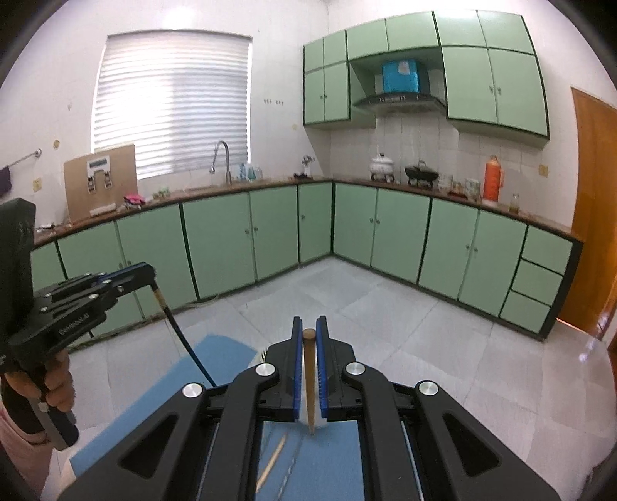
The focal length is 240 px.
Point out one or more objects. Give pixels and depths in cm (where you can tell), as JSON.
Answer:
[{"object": "blue mat", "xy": [216, 355], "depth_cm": 53.3}, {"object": "wooden chopstick", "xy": [309, 385]}]

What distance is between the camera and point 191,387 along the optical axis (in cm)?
6.2

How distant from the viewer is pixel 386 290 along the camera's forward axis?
180.5 cm

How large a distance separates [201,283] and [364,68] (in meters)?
2.448

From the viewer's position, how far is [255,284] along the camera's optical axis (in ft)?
6.176

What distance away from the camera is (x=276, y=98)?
196.7 cm

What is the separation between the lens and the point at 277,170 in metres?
2.261

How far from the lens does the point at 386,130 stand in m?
2.062

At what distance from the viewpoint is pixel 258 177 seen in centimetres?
209.3

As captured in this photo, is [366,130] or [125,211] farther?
[366,130]

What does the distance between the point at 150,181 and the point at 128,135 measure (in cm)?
45.0

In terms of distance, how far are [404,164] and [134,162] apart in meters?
2.297

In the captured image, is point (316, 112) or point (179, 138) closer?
point (179, 138)

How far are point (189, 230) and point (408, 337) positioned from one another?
1512mm

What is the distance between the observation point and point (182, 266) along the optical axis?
1.396 meters

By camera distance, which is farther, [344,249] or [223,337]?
[344,249]

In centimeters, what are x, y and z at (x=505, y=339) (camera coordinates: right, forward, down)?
(133.3, 112.5, 52.4)

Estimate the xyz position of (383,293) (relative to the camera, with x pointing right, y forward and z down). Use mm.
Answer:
(577, 1753, 239)
